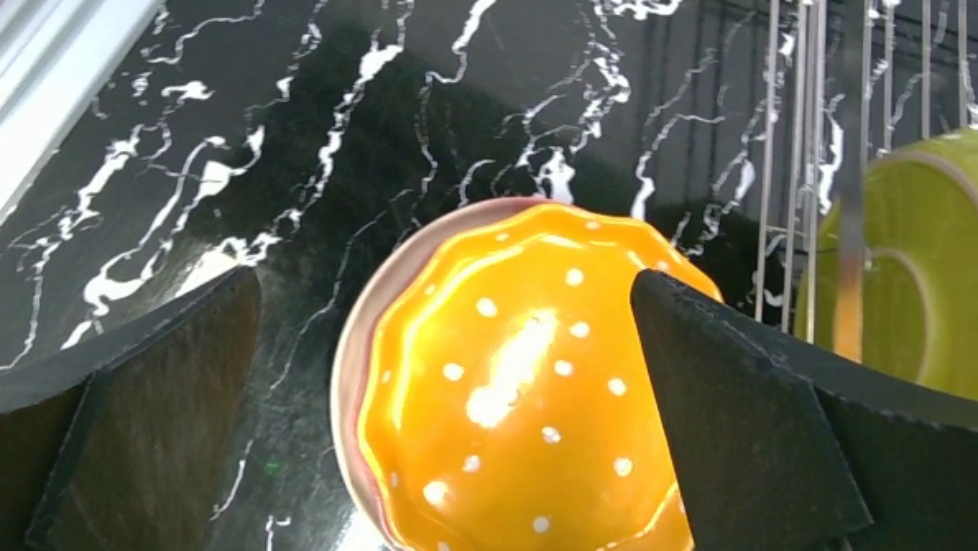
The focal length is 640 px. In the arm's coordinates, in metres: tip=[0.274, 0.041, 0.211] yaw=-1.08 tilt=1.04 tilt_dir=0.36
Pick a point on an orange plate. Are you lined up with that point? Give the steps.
Orange plate: at (539, 415)
Spot straight below the gripper: (373, 299)
Error right in the picture ≈ 0.084 m
Error up in the picture ≈ -0.057 m
Picture right, in the arm's axes = (cos(yaw), sin(yaw)) = (cos(-1.08), sin(-1.08)) = (0.471, -0.882)
Picture up, in the arm's axes = (-sin(yaw), cos(yaw)) = (0.882, 0.471)
Move = error right × picture right + error up × picture up = 0.084 × (0.471, -0.882) + (-0.057) × (0.882, 0.471) = (-0.011, -0.101) m
New position = tip + move = (0.274, 0.041) + (-0.011, -0.101) = (0.263, -0.060) m
Length of the move = √((-0.011)² + (-0.101)²) = 0.102 m
Lined up (within 0.02 m)? 0.102 ≥ 0.02, so no
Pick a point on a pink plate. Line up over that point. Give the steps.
Pink plate: at (354, 384)
Spot straight below the gripper: (373, 299)
Error right in the picture ≈ -0.008 m
Error up in the picture ≈ -0.042 m
Picture right, in the arm's axes = (cos(yaw), sin(yaw)) = (cos(-1.08), sin(-1.08)) = (0.471, -0.882)
Picture up, in the arm's axes = (-sin(yaw), cos(yaw)) = (0.882, 0.471)
Move = error right × picture right + error up × picture up = -0.008 × (0.471, -0.882) + (-0.042) × (0.882, 0.471) = (-0.041, -0.013) m
New position = tip + move = (0.274, 0.041) + (-0.041, -0.013) = (0.233, 0.028) m
Length of the move = √((-0.041)² + (-0.013)²) = 0.043 m
Already lined up (within 0.02 m)? 0.043 ≥ 0.02, so no
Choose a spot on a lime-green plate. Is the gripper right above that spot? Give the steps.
Lime-green plate: at (918, 267)
Spot straight below the gripper: (373, 299)
Error right in the picture ≈ 0.219 m
Error up in the picture ≈ 0.013 m
Picture right, in the arm's axes = (cos(yaw), sin(yaw)) = (cos(-1.08), sin(-1.08)) = (0.471, -0.882)
Picture up, in the arm's axes = (-sin(yaw), cos(yaw)) = (0.882, 0.471)
Move = error right × picture right + error up × picture up = 0.219 × (0.471, -0.882) + 0.013 × (0.882, 0.471) = (0.115, -0.187) m
New position = tip + move = (0.274, 0.041) + (0.115, -0.187) = (0.389, -0.146) m
Length of the move = √(0.115² + (-0.187)²) = 0.220 m
Lined up (within 0.02 m)? 0.220 ≥ 0.02, so no
